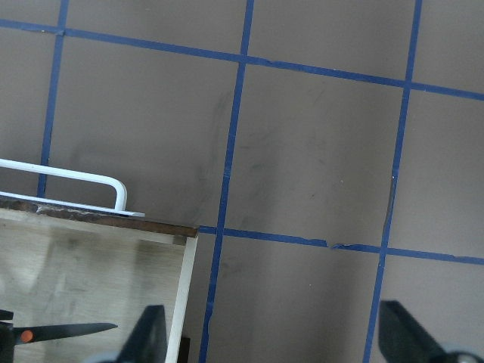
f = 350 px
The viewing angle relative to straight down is 5 deg.
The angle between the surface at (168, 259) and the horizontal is 7 deg.
